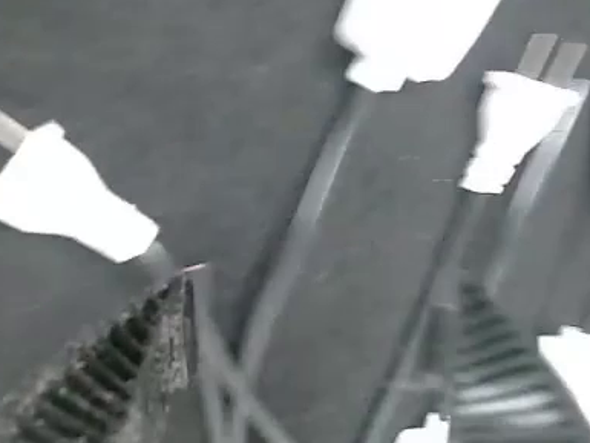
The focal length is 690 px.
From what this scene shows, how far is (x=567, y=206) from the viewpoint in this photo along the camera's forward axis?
0.289m

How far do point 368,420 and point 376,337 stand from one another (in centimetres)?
3.5

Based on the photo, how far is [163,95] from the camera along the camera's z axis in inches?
7.40

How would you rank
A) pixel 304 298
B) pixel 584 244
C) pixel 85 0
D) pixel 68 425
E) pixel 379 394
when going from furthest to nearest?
pixel 584 244 → pixel 379 394 → pixel 304 298 → pixel 85 0 → pixel 68 425

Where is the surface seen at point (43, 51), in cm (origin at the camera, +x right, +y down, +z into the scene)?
(-6.2, -4.2, 16.8)

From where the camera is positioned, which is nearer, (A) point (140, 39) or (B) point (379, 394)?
(A) point (140, 39)

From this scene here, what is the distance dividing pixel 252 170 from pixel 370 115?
0.146 ft

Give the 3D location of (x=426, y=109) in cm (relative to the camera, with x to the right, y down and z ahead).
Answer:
(4.4, -3.8, 23.7)

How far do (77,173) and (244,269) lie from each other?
0.063 metres

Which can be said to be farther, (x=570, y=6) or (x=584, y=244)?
(x=584, y=244)

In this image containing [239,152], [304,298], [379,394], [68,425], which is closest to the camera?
[68,425]

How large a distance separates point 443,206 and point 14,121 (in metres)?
0.151

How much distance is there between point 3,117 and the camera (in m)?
0.167

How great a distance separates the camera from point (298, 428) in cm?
25.2

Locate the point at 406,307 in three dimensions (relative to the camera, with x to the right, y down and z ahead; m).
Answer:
(0.041, 0.032, 0.262)

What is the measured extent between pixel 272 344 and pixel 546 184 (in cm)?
12.6

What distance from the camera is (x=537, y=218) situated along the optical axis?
0.926 ft

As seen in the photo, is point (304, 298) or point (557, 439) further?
point (304, 298)

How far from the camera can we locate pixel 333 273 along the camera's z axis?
239mm

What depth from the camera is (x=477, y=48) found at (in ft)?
0.784

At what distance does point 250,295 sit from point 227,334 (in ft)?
0.049

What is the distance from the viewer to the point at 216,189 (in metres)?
0.206

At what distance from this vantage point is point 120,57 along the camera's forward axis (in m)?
0.179
